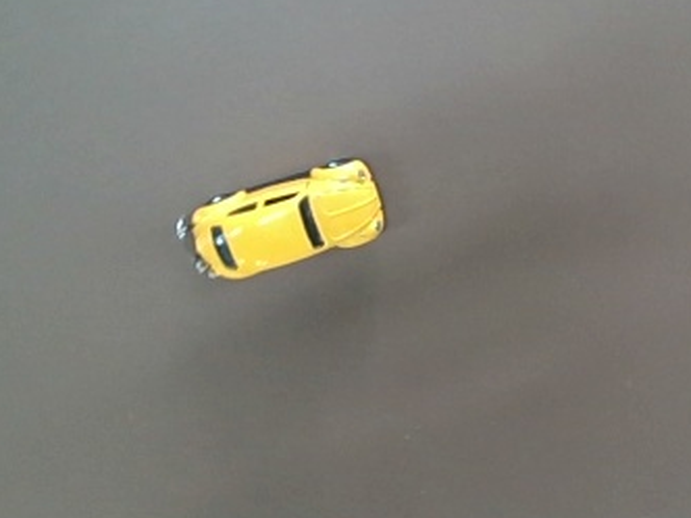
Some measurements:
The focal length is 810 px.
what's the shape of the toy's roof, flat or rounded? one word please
rounded
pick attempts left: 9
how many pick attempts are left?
9 attempts left
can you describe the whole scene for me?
a small yellow toy car sits on a plain grey-brown surface, seen from above. it's tilted a little and sits left of centre, with soft shadows around it. nothing else is on the surface.
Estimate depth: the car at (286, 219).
Seen from the camera, the car at (286, 219) lies at a depth of 17.4 in.
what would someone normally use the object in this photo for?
it's a toy, so it's normally used for playing or for display in a collection.
